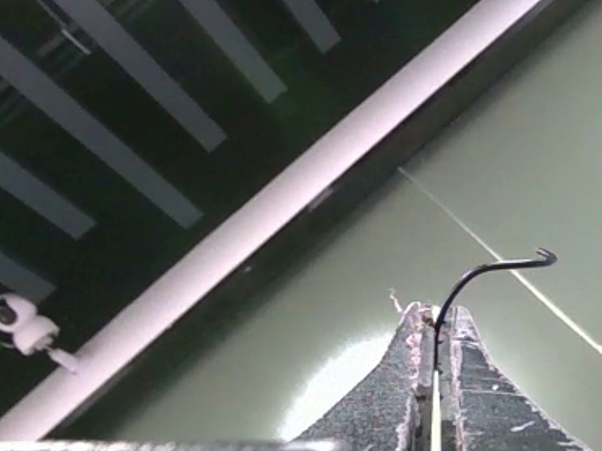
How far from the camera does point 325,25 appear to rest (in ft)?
4.237

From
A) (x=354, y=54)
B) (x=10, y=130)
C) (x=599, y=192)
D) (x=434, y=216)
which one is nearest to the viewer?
(x=599, y=192)

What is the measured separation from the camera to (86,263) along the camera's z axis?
1.350 m

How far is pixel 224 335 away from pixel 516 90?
64.4cm

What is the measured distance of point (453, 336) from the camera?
0.127 m

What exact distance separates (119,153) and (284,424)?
1.761 feet

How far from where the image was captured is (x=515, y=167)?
1072mm

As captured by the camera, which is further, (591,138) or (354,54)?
(354,54)

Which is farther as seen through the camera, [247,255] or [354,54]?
[354,54]

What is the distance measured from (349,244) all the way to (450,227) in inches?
7.12

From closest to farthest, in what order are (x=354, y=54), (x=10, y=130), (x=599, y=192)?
1. (x=599, y=192)
2. (x=10, y=130)
3. (x=354, y=54)

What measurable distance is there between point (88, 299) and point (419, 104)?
0.682 metres

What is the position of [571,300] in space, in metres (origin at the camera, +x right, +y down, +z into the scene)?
(0.365, 0.102, 0.900)

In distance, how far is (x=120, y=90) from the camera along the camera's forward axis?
1230 mm

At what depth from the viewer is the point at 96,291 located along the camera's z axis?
4.398 ft

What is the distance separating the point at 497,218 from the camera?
40.92 inches

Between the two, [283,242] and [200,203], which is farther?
[200,203]

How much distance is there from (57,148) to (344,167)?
0.467 metres

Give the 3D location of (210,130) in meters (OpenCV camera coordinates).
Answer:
(-0.154, -0.169, 1.307)

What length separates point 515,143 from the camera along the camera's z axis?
3.607 ft

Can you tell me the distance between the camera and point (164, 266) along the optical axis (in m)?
1.336

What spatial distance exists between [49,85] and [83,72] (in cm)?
5.5

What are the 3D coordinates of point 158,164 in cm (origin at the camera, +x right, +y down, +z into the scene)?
(-24.3, -10.7, 131.1)
